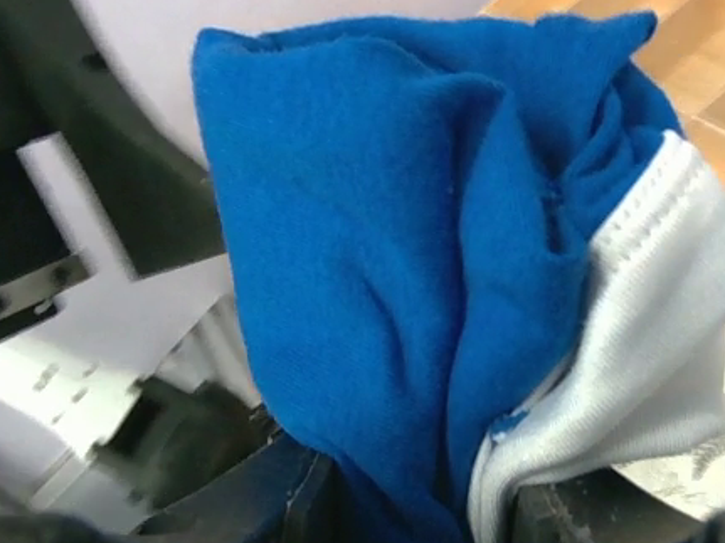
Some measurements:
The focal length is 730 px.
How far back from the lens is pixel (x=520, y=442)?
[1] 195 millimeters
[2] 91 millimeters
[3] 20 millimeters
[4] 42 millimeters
2
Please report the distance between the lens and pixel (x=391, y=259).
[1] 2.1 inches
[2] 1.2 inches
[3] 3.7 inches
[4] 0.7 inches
3
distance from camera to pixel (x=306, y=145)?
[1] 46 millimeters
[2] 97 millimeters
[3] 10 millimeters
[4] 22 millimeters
2
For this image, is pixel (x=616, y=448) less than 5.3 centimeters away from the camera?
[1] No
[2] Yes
1
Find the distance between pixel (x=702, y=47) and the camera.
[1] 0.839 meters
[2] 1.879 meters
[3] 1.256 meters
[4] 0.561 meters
4
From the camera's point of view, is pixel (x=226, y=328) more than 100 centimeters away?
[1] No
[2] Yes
1
